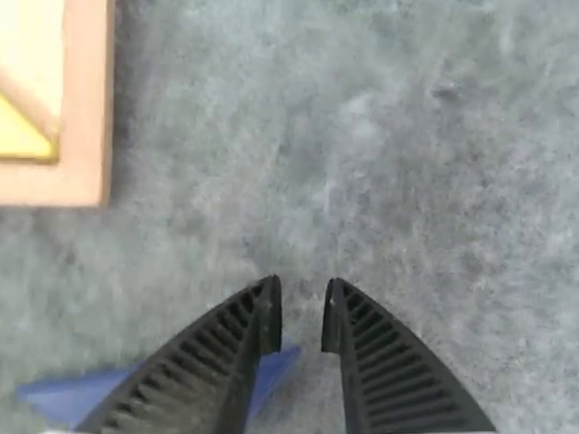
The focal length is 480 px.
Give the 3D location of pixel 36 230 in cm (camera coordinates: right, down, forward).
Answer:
(-6.4, 0.4, 12.6)

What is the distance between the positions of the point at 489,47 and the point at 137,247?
0.123 metres

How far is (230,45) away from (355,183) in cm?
5.3

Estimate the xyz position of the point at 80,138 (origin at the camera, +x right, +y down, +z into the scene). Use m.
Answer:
(-0.050, -0.019, 0.120)

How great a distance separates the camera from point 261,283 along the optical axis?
4.80 inches

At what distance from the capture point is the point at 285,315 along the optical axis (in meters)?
0.137

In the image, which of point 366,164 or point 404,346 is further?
point 366,164

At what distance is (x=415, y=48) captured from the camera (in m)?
0.147

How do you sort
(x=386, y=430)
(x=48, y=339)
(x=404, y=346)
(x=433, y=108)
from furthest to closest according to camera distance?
(x=433, y=108) > (x=48, y=339) > (x=404, y=346) > (x=386, y=430)

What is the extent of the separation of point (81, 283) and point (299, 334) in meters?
0.059

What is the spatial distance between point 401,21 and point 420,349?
0.100 m

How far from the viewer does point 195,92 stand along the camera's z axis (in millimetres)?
135

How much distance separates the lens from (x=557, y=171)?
6.09 inches

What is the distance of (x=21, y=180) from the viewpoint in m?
0.117

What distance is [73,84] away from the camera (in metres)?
0.120

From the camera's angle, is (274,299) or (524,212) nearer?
(274,299)

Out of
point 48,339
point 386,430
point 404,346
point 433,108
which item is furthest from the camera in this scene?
point 433,108

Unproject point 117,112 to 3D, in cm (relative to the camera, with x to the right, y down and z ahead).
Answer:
(-4.5, -2.8, 13.1)

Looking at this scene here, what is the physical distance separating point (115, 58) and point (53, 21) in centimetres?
1.6

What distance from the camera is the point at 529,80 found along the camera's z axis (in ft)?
0.503

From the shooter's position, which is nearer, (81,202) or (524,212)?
(81,202)

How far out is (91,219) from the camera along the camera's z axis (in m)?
0.129

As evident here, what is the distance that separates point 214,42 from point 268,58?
0.050 feet
